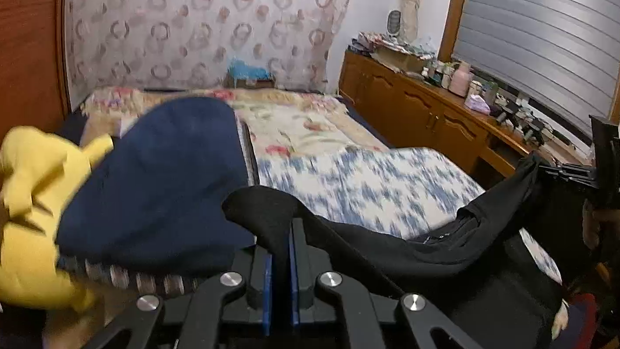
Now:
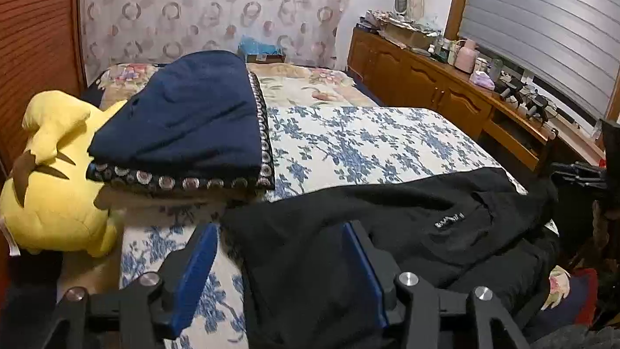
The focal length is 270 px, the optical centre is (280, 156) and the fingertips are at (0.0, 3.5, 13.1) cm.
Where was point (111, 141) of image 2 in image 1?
[78, 230]
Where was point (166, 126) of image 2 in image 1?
[142, 209]
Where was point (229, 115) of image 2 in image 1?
[216, 193]
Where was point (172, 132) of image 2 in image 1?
[150, 218]
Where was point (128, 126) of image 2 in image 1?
[99, 207]
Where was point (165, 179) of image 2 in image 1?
[144, 277]
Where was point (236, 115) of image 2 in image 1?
[224, 193]
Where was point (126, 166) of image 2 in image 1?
[98, 260]
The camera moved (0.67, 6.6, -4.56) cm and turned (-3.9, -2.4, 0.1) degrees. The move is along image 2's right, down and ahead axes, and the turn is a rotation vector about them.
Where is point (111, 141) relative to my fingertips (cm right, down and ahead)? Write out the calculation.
Same point in image 1: (78, 230)
Lens distortion: too large to triangulate
Depth by eye ~ 23.0 cm
Right of the camera ~ -16.9 cm
Down from the camera ~ -1.5 cm
Offset = (right, down, depth) - fingertips = (-16.9, -1.5, 23.0) - (0.0, 3.5, 13.1) = (-16.9, -5.0, 9.9) cm
Between the fingers? no
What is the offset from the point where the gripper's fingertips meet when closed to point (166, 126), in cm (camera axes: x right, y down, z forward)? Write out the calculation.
Same point in image 1: (142, 209)
Lens distortion: too large to triangulate
Depth by eye ~ 27.5 cm
Right of the camera ~ -12.5 cm
Down from the camera ~ -3.3 cm
Offset = (right, down, depth) - fingertips = (-12.5, -3.3, 27.5) - (0.0, 3.5, 13.1) = (-12.5, -6.8, 14.4) cm
Between the fingers? no
